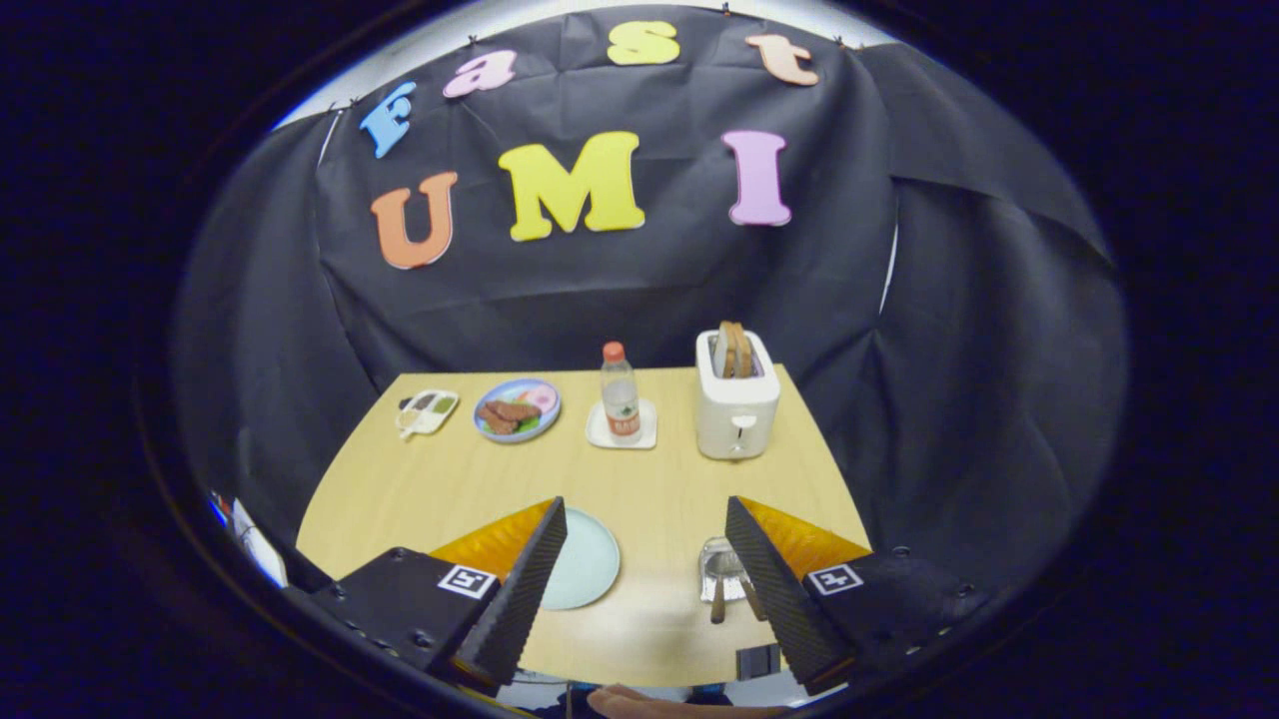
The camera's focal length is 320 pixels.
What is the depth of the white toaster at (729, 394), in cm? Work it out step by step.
True span ≈ 11.5 cm
Edges: (700, 394), (778, 394)
Apparent span = 778 - 700 = 78 px
Distance = focal length · true span / apparent span = 320 · 11.5 / 78 = 47.2 cm
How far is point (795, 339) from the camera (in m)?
0.85
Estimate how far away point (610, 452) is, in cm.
57.4
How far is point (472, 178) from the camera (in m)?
0.61
